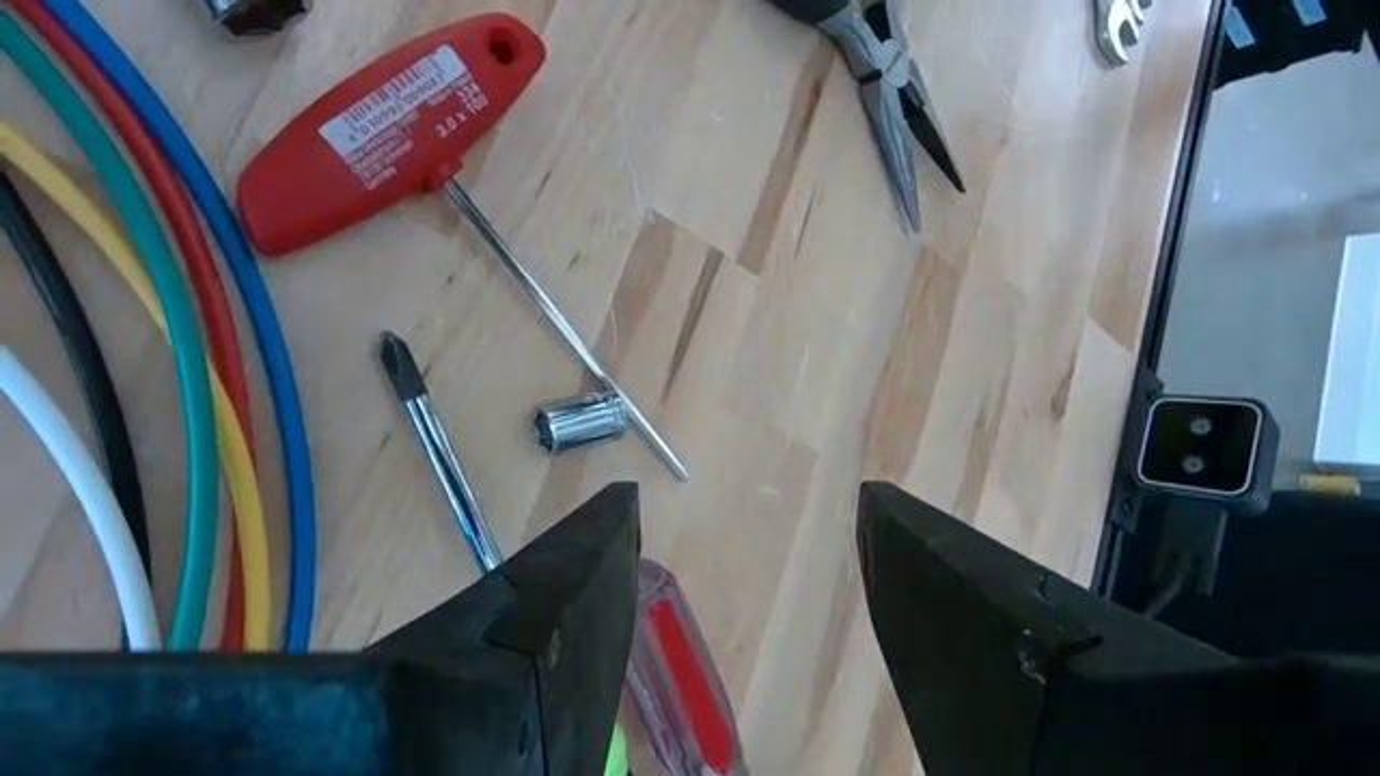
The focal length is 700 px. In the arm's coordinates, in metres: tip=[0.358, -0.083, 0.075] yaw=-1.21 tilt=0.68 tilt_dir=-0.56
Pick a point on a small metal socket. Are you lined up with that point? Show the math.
Small metal socket: pixel (583, 421)
Spot straight below the gripper: (558, 479)
Offset right in the picture ~ 0.002 m
Offset up in the picture ~ 0.015 m
Picture right, in the arm's axes = (cos(yaw), sin(yaw)) = (cos(-1.21), sin(-1.21)) = (0.353, -0.936)
Picture up, in the arm's axes = (-sin(yaw), cos(yaw)) = (0.936, 0.353)
Move = offset right * picture right + offset up * picture up = 0.002 * (0.353, -0.936) + 0.015 * (0.936, 0.353) = (0.015, 0.003) m
Goal = tip + move = (0.358, -0.083) + (0.015, 0.003) = (0.373, -0.080) m
Length of the move = sqrt(0.015**2 + 0.003**2) = 0.015 m
Lined up (within 0.02 m)? 0.015 < 0.02, so yes
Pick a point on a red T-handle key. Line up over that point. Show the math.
Red T-handle key: pixel (371, 149)
Spot straight below the gripper: (558, 479)
Offset right in the picture ~ -0.048 m
Offset up in the picture ~ 0.071 m
Picture right, in the arm's axes = (cos(yaw), sin(yaw)) = (cos(-1.21), sin(-1.21)) = (0.353, -0.936)
Picture up, in the arm's axes = (-sin(yaw), cos(yaw)) = (0.936, 0.353)
Move = offset right * picture right + offset up * picture up = -0.048 * (0.353, -0.936) + 0.071 * (0.936, 0.353) = (0.050, 0.070) m
Goal = tip + move = (0.358, -0.083) + (0.050, 0.070) = (0.408, -0.013) m
Length of the move = sqrt(0.050**2 + 0.070**2) = 0.086 m
Lined up already (within 0.02 m)? 0.086 >= 0.02, so no
